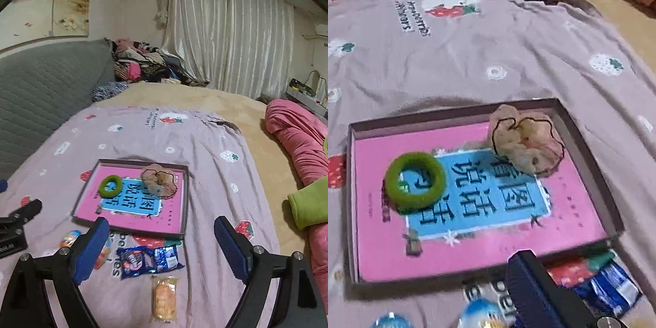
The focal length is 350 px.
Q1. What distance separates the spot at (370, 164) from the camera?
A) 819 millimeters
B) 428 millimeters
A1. B

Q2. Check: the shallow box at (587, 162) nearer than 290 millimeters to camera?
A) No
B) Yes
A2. A

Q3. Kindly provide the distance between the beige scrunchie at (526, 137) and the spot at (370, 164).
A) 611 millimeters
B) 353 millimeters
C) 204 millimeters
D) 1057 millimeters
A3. C

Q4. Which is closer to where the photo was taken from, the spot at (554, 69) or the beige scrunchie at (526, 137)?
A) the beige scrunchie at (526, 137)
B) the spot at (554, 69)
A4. A

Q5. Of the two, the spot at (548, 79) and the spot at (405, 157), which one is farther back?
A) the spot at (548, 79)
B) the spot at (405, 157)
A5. A

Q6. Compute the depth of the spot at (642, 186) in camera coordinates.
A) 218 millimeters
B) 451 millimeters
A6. B

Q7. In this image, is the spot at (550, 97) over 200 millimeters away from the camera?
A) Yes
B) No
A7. A

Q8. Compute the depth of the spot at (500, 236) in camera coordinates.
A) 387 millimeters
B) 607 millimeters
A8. A

